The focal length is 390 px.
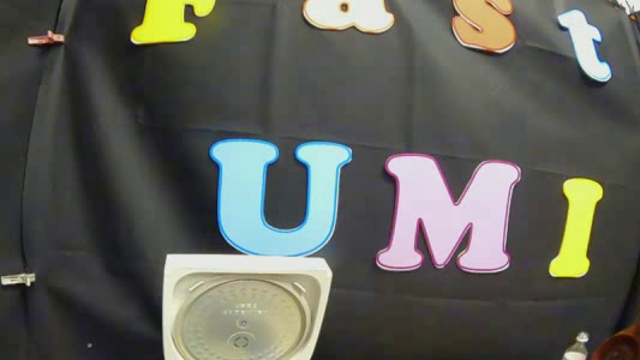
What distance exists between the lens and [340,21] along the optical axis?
963 mm

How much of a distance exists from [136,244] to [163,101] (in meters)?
0.436

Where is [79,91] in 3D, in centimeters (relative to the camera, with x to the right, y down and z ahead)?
(-65.9, -29.8, 90.2)

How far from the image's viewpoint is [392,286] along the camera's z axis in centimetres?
91.8

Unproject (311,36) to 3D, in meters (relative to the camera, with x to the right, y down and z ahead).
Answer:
(-0.004, -0.430, 0.960)

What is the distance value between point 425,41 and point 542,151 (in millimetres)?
459

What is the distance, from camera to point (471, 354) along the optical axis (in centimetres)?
90.5

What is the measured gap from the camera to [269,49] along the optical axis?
95.4 cm

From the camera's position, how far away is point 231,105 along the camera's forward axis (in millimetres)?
939

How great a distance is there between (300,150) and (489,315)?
2.323ft

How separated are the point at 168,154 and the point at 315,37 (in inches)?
20.54

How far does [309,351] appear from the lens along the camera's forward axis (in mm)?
579

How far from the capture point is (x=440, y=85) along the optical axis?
3.117 ft

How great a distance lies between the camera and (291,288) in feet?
1.801

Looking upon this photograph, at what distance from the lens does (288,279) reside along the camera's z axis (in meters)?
0.544

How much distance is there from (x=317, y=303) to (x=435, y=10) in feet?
3.013

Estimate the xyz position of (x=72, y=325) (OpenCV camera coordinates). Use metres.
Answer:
(-0.681, 0.480, 0.850)

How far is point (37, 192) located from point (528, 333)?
1463 millimetres
